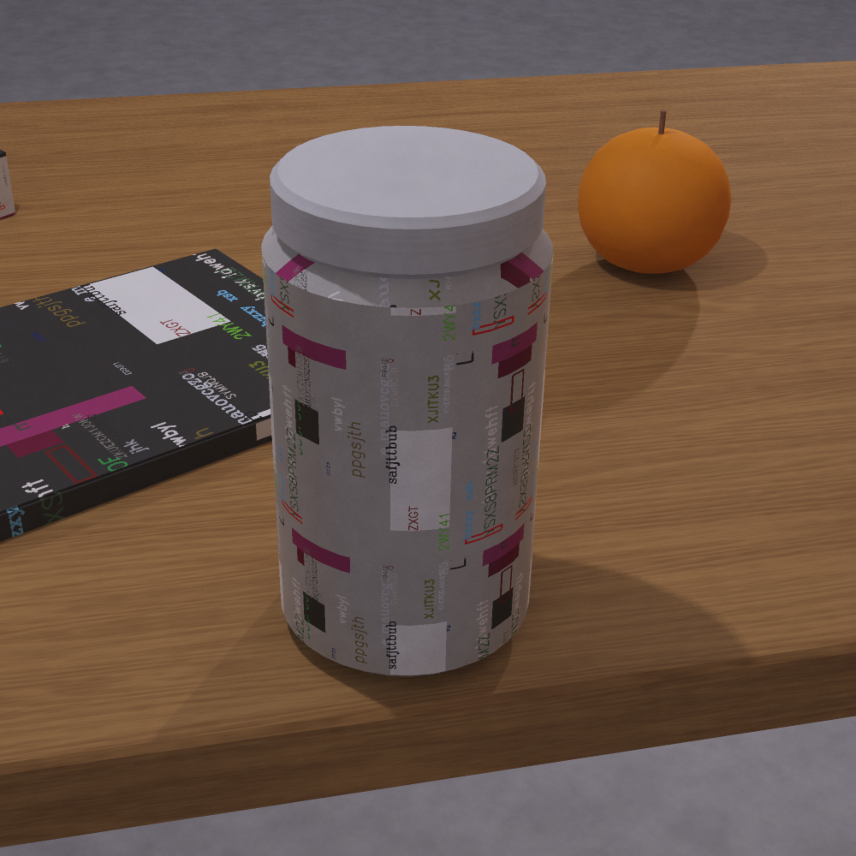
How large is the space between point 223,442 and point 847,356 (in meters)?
0.255

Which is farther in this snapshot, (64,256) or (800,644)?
(64,256)

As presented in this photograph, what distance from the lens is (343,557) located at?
1.116ft

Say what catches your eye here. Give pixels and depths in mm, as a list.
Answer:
- jar [406,391]: 310 mm

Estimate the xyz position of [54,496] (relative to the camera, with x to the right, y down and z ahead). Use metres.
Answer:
(-0.120, 0.022, 0.421)

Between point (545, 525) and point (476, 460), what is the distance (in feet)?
0.354

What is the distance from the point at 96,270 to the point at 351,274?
31.9 centimetres

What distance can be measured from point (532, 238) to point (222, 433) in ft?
0.586

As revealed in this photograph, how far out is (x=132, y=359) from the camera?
0.498 metres

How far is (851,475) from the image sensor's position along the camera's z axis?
456 millimetres

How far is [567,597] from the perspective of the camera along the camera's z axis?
1.298ft

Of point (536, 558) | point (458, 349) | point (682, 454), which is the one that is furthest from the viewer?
point (682, 454)

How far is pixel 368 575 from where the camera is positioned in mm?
340

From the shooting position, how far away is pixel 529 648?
0.376 m

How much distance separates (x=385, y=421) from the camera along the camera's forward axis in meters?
0.315

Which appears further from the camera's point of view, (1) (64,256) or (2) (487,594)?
(1) (64,256)

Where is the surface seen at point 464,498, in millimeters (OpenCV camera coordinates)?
(9, 18, 330)

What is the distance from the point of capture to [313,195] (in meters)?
0.303
